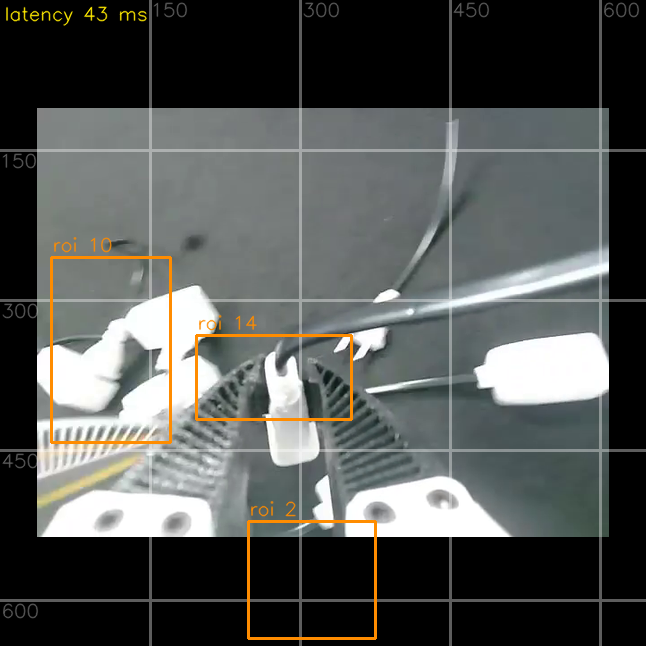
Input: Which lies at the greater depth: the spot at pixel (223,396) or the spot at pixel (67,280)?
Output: The spot at pixel (67,280).
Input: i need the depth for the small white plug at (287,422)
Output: 124 mm.
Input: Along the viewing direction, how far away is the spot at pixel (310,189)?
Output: 322 mm.
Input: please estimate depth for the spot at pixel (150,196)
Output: 366 mm.
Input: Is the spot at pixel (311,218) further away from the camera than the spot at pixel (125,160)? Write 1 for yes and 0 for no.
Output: 0
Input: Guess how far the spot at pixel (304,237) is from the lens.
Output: 300 mm.
